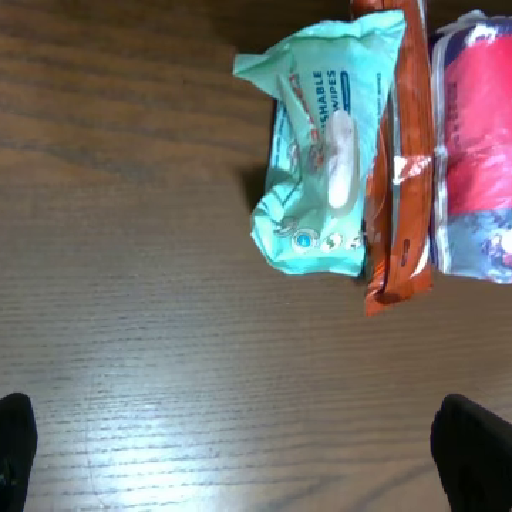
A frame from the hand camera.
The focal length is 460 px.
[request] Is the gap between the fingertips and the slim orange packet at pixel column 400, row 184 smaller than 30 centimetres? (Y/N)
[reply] Y
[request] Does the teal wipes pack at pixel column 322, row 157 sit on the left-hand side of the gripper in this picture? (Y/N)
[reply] N
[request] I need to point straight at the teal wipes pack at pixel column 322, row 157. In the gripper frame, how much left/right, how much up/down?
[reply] right by 3.9 centimetres; up by 2.3 centimetres
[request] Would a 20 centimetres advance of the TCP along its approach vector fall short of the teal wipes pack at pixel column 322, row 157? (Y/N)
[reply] N
